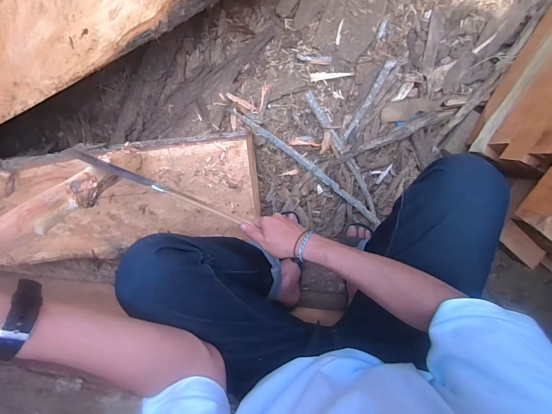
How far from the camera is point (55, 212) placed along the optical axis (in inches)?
17.47

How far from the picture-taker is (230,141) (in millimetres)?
707

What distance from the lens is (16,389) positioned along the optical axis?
0.762 metres

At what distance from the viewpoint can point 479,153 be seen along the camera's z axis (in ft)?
2.330

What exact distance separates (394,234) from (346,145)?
457 millimetres

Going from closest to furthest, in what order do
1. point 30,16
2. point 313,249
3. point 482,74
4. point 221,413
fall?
point 221,413 → point 313,249 → point 30,16 → point 482,74

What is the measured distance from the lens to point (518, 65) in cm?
74.6

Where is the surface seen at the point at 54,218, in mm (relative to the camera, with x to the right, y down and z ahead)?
(-324, 17, 441)

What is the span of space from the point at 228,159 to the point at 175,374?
1.551 ft

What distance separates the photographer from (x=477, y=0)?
0.781 meters

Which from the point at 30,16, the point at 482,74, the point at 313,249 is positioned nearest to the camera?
the point at 313,249

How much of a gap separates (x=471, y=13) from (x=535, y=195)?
1.903 ft

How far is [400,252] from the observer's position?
0.482 m

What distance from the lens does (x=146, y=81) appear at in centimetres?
85.5

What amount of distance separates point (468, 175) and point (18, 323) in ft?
1.791

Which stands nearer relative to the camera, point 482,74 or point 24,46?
point 24,46

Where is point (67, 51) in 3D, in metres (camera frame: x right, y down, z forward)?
(-0.421, -0.315, 0.607)

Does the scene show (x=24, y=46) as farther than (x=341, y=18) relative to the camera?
No

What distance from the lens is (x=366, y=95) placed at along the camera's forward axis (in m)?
0.849

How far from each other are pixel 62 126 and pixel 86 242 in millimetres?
455

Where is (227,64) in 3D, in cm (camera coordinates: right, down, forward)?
(-13.7, -40.7, 85.6)

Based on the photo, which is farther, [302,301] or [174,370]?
[302,301]

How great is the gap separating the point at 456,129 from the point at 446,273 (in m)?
0.523
